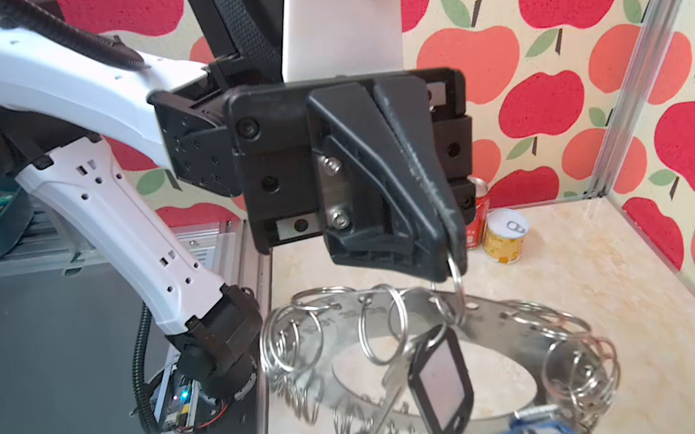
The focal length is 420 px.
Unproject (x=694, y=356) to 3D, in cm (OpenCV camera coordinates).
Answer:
(52.8, 20.1, 54.0)

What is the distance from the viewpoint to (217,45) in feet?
0.819

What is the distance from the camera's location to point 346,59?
18.0 centimetres

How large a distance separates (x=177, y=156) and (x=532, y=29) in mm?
625

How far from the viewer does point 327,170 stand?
16.1 cm

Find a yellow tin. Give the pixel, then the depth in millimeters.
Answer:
[507, 236], 682 millimeters

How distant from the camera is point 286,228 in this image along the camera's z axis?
0.190m

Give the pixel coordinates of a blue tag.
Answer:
(539, 426)

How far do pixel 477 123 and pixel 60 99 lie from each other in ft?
2.036

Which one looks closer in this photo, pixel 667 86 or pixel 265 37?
pixel 265 37

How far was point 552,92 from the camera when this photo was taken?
74.3cm

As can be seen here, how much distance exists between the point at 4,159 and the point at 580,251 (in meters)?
0.781

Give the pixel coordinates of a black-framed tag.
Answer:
(441, 375)

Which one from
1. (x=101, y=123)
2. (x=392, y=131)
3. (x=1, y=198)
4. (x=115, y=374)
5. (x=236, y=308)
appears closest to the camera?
(x=392, y=131)

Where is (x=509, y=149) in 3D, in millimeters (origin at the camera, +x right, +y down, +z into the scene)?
(335, -130, 810)

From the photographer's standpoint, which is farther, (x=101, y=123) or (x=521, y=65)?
(x=521, y=65)

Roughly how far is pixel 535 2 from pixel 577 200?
0.406 metres

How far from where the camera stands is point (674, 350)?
1.810 feet

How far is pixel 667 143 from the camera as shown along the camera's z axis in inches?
27.08

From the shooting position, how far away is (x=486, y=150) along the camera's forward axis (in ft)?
2.645
